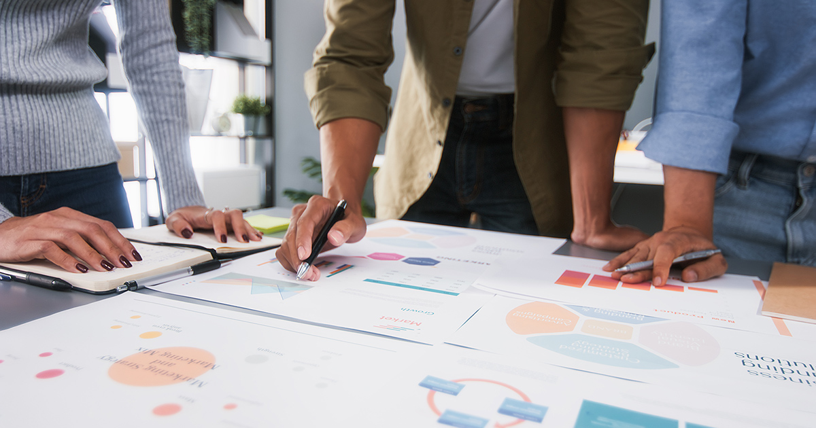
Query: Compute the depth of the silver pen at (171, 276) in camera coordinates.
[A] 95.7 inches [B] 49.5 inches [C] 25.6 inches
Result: C
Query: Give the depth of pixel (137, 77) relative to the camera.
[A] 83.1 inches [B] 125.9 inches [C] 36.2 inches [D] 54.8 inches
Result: C
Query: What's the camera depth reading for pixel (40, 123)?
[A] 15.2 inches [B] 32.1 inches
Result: B
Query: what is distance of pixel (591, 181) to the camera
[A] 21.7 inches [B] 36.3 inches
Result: B
